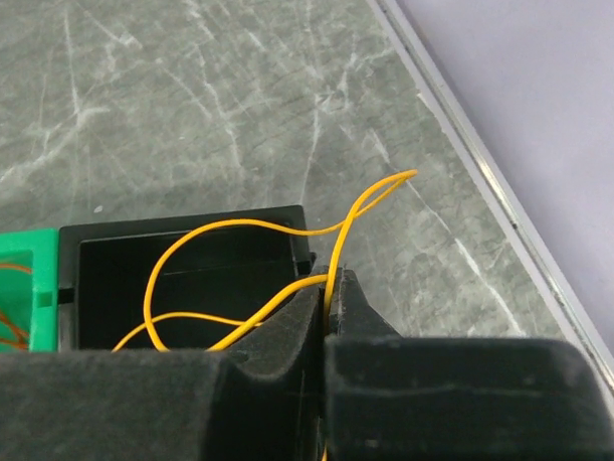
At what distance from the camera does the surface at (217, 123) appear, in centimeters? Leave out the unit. 33.8
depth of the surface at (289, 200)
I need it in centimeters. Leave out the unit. 32.3
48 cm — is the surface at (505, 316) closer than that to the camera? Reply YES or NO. YES
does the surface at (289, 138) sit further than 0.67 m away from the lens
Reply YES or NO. NO
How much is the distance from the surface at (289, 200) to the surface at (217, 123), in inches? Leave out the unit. 3.2
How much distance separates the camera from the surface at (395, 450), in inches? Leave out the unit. 1.1
